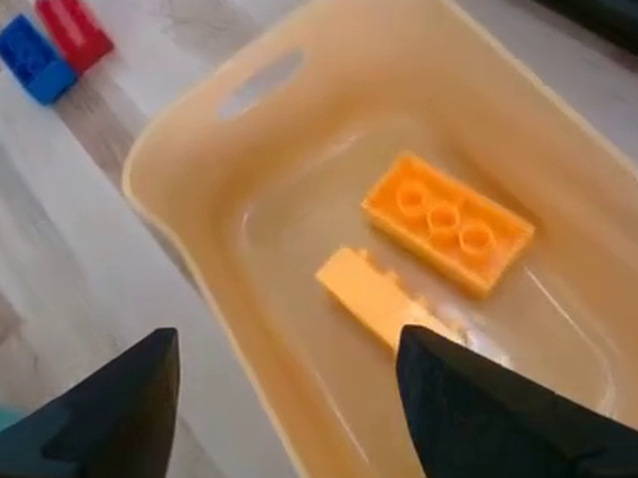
If the blue block at (46, 75) were slid straight up to the top edge of the photo, would it still be in the right half?
no
If I push the blue block at (46, 75) from its left side, will it move away from the centre or toward the centre of the photo?
toward the centre
